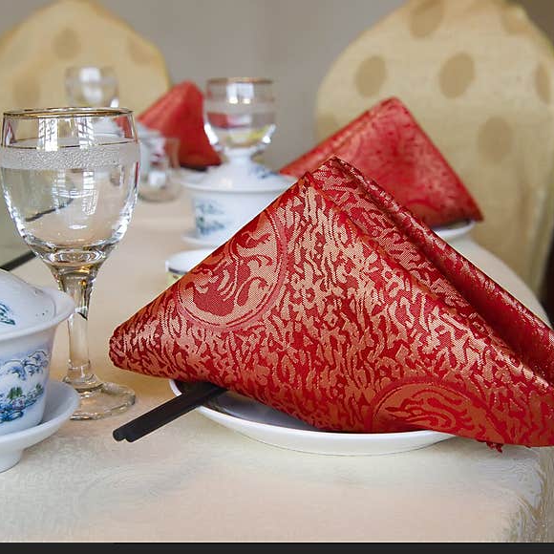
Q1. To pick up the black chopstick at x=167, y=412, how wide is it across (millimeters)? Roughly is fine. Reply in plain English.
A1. About 9 mm.

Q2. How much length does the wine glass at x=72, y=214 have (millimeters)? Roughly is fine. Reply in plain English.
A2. It comes to about 158 mm.

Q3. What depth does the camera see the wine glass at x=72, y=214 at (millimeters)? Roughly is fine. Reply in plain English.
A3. About 755 mm.

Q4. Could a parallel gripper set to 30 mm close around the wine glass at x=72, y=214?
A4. No.

